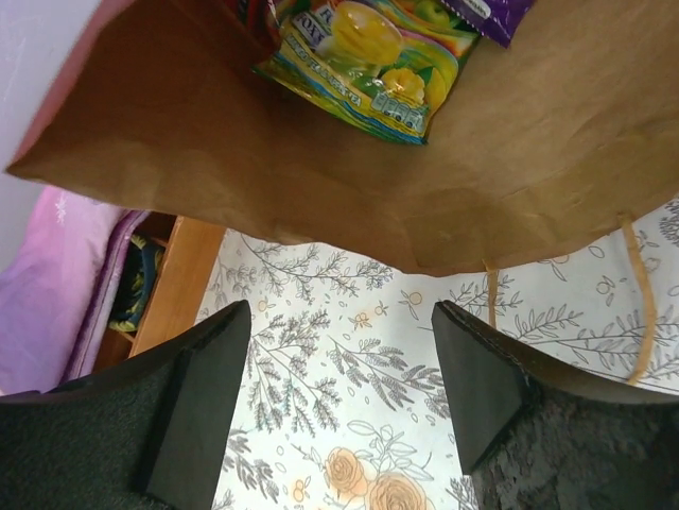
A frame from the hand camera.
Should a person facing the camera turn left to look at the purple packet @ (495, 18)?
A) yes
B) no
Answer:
A
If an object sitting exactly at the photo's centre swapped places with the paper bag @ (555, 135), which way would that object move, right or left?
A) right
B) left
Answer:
A
